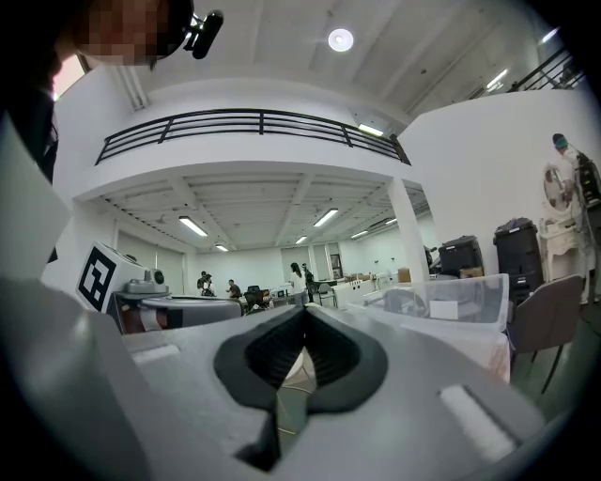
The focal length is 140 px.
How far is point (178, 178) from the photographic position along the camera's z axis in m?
1.524

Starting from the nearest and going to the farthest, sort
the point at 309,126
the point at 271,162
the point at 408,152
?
the point at 271,162
the point at 309,126
the point at 408,152

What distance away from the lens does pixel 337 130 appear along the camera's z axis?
2.334 meters

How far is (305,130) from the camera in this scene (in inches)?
80.96

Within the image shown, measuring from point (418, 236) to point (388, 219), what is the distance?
3526 millimetres

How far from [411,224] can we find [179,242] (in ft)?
21.980

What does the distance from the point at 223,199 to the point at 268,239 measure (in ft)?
10.021

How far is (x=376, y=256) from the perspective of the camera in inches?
216.73

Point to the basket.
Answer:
(470, 302)

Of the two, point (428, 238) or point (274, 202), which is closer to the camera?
point (274, 202)

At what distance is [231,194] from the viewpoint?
7.903 feet

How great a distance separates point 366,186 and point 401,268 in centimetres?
423.8

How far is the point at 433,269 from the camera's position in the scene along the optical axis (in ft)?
8.766

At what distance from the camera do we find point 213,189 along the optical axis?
213.1 centimetres

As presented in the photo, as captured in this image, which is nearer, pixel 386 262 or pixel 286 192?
pixel 286 192

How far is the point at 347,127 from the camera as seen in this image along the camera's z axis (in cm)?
244.3

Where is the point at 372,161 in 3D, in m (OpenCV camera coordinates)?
(1.138, -1.260, 2.079)

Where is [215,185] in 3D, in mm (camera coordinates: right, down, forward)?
(-1472, -844, 2055)
